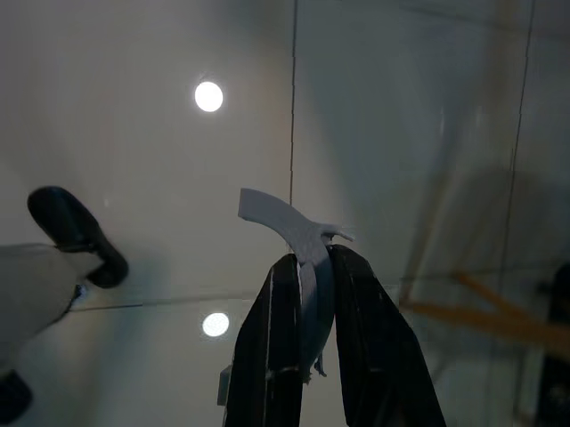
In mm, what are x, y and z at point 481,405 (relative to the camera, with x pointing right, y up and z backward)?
(490, -489, -896)

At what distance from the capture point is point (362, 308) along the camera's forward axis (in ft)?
0.255

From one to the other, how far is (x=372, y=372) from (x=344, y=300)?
2.2 centimetres

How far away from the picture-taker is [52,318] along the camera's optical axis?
1.142 ft

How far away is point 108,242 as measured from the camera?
59.7 cm

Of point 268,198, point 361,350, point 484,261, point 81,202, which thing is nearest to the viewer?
point 361,350

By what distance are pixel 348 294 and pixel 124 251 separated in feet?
1.973

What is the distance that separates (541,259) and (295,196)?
27.57 inches

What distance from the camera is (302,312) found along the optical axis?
90 mm

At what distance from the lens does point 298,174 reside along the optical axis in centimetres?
67.1

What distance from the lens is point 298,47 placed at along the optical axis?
0.636 m

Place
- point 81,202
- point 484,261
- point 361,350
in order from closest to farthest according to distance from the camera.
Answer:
point 361,350, point 81,202, point 484,261

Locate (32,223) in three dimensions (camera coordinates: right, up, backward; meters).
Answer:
(-0.395, -0.023, -0.564)

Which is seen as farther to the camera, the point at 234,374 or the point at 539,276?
the point at 539,276

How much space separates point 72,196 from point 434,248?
711 millimetres

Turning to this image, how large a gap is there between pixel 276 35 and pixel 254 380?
25.46 inches

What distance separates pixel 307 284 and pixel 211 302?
619mm

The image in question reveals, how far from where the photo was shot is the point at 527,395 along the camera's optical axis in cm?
94.6

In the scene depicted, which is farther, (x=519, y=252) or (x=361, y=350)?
(x=519, y=252)

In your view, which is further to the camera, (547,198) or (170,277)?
(547,198)

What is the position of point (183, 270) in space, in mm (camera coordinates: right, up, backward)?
(-179, -110, -641)

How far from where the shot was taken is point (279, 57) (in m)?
0.629

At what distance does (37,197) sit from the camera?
0.553m
